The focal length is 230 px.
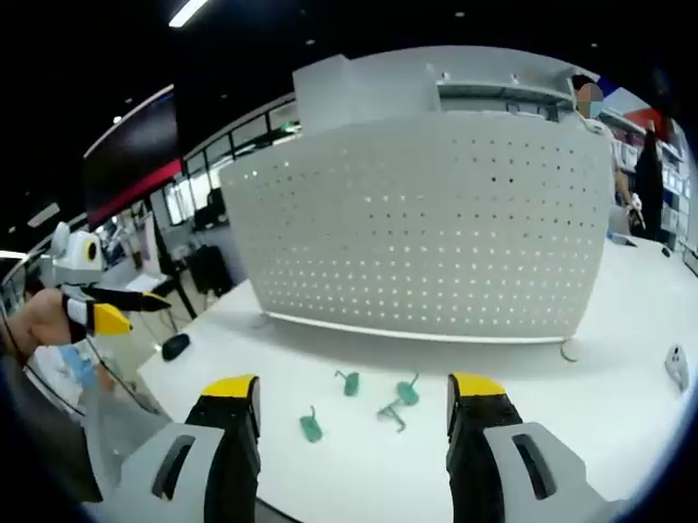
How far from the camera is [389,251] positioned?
35.3cm

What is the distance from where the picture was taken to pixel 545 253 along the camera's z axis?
25.6cm

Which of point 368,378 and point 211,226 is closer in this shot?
point 368,378

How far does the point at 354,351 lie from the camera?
1.345 ft

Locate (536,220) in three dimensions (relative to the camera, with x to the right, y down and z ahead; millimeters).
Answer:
(256, -69, 245)

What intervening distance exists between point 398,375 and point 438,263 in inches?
7.48

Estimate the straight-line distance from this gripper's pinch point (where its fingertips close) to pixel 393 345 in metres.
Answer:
0.298

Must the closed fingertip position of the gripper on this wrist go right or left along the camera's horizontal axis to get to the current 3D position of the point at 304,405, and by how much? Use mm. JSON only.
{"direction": "left", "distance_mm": 87}

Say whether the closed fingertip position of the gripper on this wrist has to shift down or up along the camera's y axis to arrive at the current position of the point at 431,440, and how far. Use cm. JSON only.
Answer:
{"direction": "down", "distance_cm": 16.7}

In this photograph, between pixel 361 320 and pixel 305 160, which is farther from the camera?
pixel 361 320

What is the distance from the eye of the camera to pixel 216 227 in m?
2.381

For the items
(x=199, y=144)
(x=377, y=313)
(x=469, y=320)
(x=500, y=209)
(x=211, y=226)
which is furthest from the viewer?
(x=199, y=144)

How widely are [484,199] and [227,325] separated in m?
0.626

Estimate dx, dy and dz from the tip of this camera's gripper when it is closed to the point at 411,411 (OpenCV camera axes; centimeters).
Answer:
(7.1, 14.6, 14.9)

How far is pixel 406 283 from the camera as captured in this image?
369 mm

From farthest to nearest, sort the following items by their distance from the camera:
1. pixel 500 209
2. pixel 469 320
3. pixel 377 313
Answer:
pixel 377 313 > pixel 469 320 > pixel 500 209

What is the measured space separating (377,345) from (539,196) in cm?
36.9

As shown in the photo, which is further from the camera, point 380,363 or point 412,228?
point 380,363

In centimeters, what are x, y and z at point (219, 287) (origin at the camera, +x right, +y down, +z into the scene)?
(-160.9, 21.2, 245.4)

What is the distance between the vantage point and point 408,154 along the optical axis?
0.275 metres

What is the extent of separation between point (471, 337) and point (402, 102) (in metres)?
2.779

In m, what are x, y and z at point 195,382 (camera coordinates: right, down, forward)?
(-0.324, 0.234, 0.352)

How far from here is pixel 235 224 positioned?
1.484 ft

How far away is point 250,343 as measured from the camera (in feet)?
1.513

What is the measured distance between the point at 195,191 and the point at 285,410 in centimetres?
575.8

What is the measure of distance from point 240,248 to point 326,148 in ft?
1.006

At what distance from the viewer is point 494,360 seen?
32.0 cm
